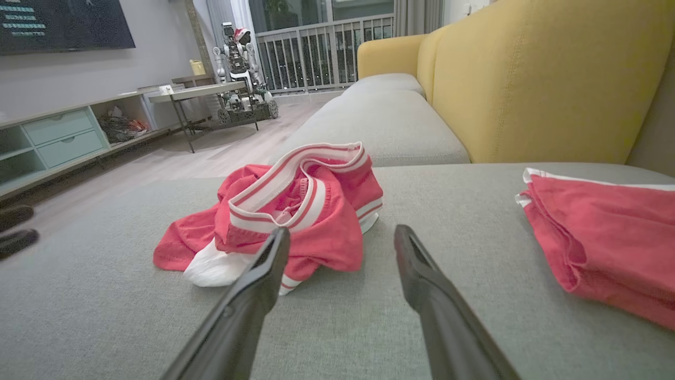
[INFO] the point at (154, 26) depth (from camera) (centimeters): 269
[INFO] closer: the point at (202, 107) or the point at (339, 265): point at (339, 265)
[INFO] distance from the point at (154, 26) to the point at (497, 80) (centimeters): 358
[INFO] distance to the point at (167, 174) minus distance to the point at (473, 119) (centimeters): 111
